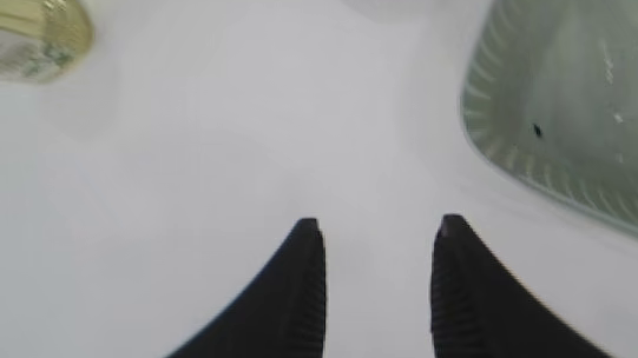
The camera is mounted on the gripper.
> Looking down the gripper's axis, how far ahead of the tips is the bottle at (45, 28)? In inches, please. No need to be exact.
Around 10 in.
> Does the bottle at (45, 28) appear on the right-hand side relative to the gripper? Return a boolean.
False
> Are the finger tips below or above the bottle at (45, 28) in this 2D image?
Below.
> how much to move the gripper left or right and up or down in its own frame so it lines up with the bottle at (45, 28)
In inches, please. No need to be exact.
Left: 8 in and down: 1 in.
